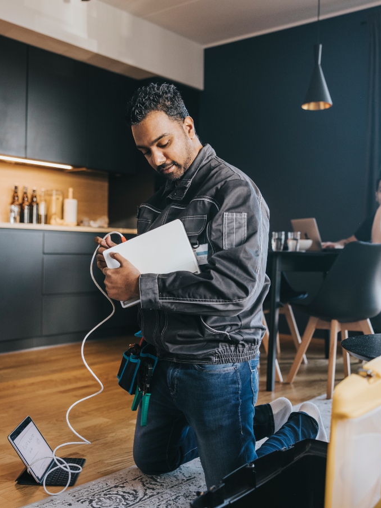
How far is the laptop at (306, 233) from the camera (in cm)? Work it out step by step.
Edges: (311, 217), (311, 250)
Actual size ≈ 21.0 cm
Size in pixels = 250 - 217 = 33 px
Focal length ≈ 540 px
Distance from the camera = focal length × actual size / size in pixels = 540 × 21.0 / 33 = 343.6 cm
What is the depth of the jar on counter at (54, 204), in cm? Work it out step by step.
Edges: (54, 189), (54, 224)
Actual size ≈ 30.3 cm
Size in pixels = 224 - 189 = 35 px
Distance from the camera = focal length × actual size / size in pixels = 540 × 30.3 / 35 = 467.5 cm
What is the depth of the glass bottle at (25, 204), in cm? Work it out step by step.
Edges: (25, 185), (25, 223)
Actual size ≈ 30.3 cm
Size in pixels = 223 - 185 = 38 px
Distance from the camera = focal length × actual size / size in pixels = 540 × 30.3 / 38 = 430.6 cm
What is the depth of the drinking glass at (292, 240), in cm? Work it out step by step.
Edges: (294, 231), (292, 251)
Actual size ≈ 11.5 cm
Size in pixels = √((294 - 292)² + (251 - 231)²) = 20 px
Distance from the camera = focal length × actual size / size in pixels = 540 × 11.5 / 20 = 310.5 cm
